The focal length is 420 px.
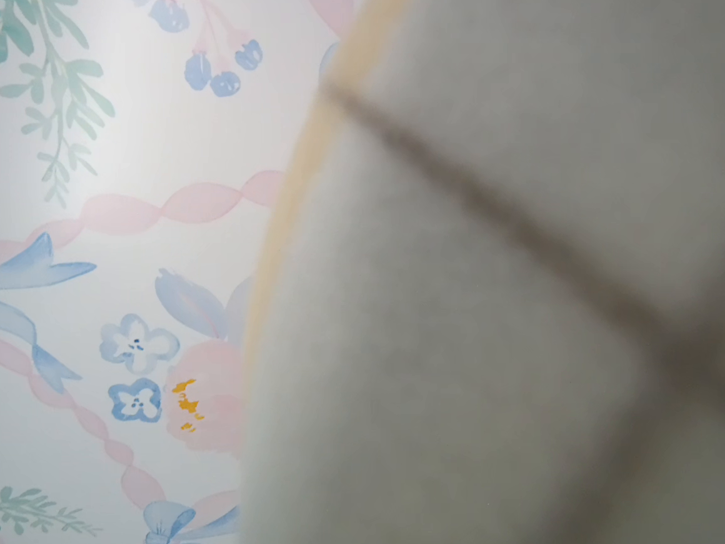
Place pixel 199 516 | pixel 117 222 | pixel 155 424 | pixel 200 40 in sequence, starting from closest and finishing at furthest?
pixel 200 40, pixel 117 222, pixel 155 424, pixel 199 516

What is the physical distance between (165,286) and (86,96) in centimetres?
17.0

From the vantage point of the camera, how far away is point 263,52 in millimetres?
350

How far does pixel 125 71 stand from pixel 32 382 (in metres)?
0.326

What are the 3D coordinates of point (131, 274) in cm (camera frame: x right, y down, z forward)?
(-22.3, 0.1, 43.0)

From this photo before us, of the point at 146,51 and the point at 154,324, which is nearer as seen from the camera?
the point at 146,51

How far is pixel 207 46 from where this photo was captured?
0.345m

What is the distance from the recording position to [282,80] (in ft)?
1.187

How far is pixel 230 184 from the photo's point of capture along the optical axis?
0.399 m

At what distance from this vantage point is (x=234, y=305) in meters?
0.458

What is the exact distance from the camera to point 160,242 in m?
0.418

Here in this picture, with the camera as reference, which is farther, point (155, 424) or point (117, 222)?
point (155, 424)

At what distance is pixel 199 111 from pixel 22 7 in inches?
5.10

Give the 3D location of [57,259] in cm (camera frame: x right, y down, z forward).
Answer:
(-28.2, -1.2, 41.6)

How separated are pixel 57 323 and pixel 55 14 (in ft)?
0.876

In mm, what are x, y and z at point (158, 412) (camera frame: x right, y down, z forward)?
(-233, 149, 509)

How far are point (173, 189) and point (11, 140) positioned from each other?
0.404 feet

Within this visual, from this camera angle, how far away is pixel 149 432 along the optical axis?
52.1cm

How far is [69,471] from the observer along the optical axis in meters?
0.533

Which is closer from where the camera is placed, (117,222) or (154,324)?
(117,222)

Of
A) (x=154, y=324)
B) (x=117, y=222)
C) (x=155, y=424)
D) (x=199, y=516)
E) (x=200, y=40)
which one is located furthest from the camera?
(x=199, y=516)

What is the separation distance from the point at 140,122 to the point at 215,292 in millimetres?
164

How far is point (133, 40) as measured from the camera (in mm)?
339
